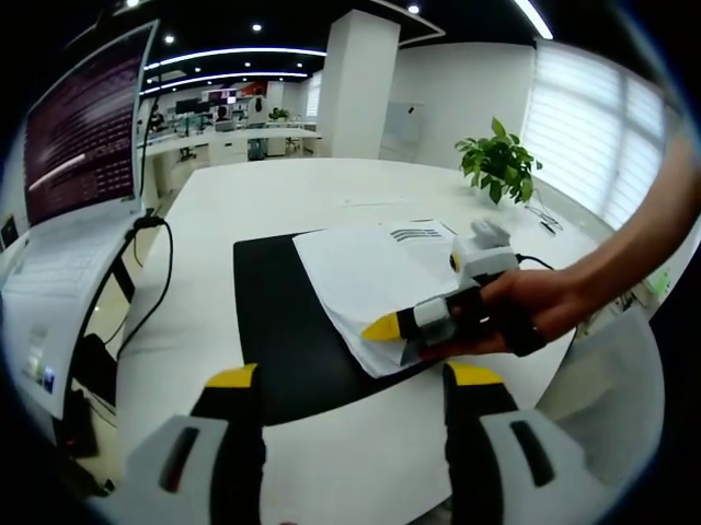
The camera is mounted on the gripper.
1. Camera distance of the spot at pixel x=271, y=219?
0.474 meters
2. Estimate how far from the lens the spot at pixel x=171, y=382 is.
0.166 meters
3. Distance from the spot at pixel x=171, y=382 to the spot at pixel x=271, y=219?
0.381 meters
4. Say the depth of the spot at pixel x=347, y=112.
2.413 meters
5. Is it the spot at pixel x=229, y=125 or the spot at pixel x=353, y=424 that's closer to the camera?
the spot at pixel x=353, y=424
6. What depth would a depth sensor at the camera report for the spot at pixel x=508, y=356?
0.251 meters
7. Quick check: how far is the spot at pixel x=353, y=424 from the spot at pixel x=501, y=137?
1.074 meters
